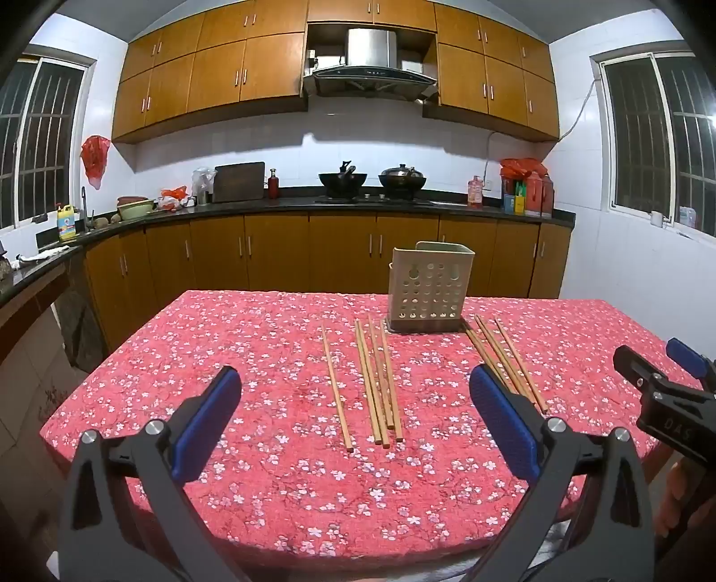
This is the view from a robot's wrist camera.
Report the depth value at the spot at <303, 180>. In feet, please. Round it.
6 ft.
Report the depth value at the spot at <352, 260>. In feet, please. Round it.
5 ft.
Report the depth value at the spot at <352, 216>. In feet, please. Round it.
5 ft.
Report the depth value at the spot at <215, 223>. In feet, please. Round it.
5 ft.
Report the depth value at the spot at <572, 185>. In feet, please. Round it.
5 ft.
